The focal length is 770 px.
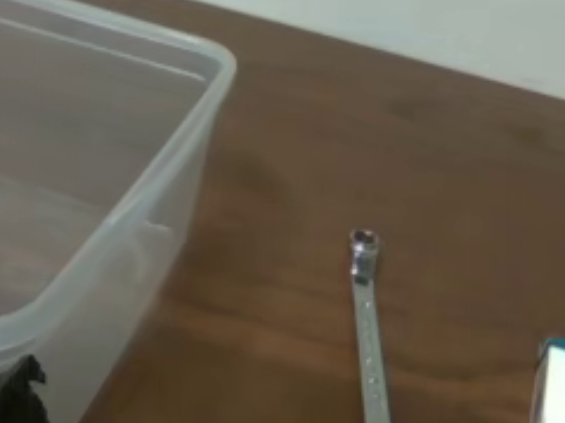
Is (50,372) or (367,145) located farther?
(367,145)

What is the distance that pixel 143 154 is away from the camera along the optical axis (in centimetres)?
36.3

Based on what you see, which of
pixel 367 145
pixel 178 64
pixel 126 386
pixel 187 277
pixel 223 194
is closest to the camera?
pixel 126 386

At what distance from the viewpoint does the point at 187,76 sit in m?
0.333

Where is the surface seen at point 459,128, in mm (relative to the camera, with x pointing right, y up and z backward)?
(124, 58, -522)

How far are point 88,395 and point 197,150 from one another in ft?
0.314

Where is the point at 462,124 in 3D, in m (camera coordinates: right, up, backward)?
(0.127, 0.062, -0.529)

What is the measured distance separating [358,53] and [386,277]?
0.263m

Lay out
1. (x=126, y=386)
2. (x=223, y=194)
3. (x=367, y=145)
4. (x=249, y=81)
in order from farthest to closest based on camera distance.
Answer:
(x=249, y=81) > (x=367, y=145) > (x=223, y=194) > (x=126, y=386)

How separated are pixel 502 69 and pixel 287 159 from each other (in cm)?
21.4

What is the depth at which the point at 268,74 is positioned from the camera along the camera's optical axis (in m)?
0.538

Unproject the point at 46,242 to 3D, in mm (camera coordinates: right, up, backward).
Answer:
(-103, -13, -364)

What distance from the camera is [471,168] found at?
1.575 ft

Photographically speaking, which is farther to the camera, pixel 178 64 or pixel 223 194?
pixel 223 194

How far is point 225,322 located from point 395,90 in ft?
0.889

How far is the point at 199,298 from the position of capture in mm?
353

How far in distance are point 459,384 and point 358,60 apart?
314mm

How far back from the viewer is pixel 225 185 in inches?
16.71

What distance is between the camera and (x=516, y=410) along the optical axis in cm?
32.6

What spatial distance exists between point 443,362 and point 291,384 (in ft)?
0.232

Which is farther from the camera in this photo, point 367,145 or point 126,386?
point 367,145

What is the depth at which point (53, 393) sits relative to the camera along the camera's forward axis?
251 mm

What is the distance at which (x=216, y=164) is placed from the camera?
1.441 ft
